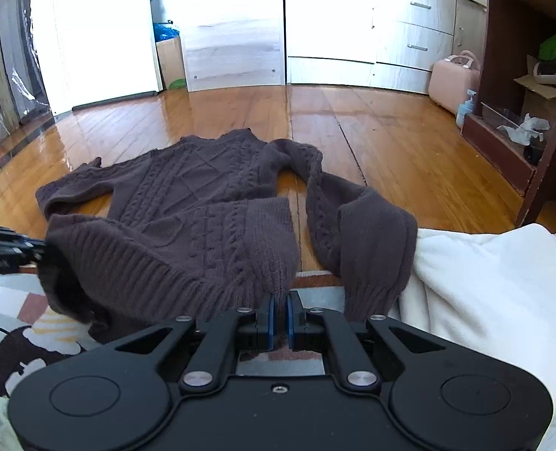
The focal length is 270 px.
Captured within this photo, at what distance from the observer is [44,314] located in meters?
0.28

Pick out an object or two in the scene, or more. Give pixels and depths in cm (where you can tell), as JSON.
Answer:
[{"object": "wooden floor", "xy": [376, 134], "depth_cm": 67.5}, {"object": "dark brown cable-knit sweater", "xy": [194, 197]}]

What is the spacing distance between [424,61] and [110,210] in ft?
4.33

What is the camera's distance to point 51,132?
991 mm

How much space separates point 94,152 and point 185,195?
0.49 metres

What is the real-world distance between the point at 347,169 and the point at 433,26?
1.03 meters

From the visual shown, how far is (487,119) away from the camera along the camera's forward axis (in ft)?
2.03

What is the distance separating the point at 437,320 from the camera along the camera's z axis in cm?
22.4

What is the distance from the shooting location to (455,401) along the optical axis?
0.04m

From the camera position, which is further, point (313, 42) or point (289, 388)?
point (313, 42)

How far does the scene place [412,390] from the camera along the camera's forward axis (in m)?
0.05

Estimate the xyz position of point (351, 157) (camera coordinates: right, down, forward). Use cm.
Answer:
(15.6, -14.5, 56.9)

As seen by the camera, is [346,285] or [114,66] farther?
[114,66]

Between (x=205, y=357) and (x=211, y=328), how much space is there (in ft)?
0.06

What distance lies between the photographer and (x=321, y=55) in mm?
1010

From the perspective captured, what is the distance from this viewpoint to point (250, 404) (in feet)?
0.16

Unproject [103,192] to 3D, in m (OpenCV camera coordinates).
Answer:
(-0.368, -0.072, 0.505)

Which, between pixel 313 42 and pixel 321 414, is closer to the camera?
pixel 321 414
